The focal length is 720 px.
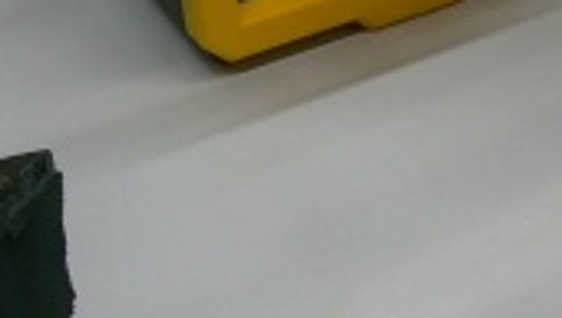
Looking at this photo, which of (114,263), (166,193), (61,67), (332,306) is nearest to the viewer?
(332,306)

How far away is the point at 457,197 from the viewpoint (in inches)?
9.23

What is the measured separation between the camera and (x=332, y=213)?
0.23 meters

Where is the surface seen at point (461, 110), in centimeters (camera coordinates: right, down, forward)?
(6.9, -1.8, 27.0)

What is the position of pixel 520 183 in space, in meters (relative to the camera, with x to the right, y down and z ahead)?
(0.082, 0.008, 0.237)

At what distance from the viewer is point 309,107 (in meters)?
0.28

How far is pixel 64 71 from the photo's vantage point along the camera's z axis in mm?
309

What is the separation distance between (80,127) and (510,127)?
0.529 feet

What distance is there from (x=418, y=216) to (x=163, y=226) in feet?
0.27

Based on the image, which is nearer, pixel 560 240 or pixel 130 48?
pixel 560 240

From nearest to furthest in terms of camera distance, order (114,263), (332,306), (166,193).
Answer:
(332,306) → (114,263) → (166,193)

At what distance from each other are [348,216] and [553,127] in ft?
0.29

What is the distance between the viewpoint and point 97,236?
236 mm

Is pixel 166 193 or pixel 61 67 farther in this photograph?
pixel 61 67

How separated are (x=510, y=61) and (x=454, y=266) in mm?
115

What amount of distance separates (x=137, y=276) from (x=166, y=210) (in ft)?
0.09

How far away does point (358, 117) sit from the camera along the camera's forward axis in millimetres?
271

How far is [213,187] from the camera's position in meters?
0.25

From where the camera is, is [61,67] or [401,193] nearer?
[401,193]

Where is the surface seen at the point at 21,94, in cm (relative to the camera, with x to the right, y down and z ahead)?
(-10.3, -2.6, 29.9)

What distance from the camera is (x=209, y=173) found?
10.01 inches

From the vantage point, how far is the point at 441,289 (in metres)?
0.21

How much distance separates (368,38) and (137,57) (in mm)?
100
